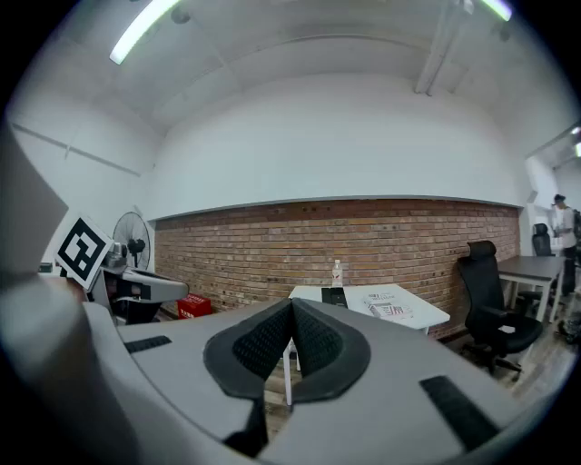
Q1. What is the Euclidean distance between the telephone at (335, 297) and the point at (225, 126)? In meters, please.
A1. About 1.942 meters

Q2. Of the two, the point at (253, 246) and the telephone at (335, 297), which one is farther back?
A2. The point at (253, 246)

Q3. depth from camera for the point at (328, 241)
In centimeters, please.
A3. About 107.0 centimeters

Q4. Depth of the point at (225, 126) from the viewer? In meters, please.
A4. About 1.270 meters

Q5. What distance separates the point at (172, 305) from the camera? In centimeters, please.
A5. About 142.4 centimeters

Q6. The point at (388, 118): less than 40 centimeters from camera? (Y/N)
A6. N

